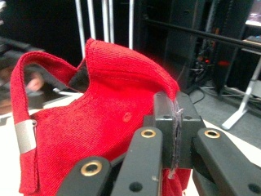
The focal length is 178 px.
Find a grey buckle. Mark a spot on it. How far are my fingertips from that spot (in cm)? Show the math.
Where the fingertips would meet: at (166, 108), depth ≈ 11.2 cm
Grey buckle: at (25, 135), depth ≈ 9.7 cm
Forward = object depth − fingertip depth = 9.7 − 11.2 = -1.5 cm
Right of the fingertips ≈ -7.8 cm
Down from the fingertips ≈ 1.4 cm
Straight-line distance = √(forward² + right² + down²) = √((-1.5)² + (-7.8)² + 1.4²) = 8.1 cm
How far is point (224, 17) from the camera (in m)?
1.922
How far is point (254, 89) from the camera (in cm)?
167.4
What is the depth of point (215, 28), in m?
2.022
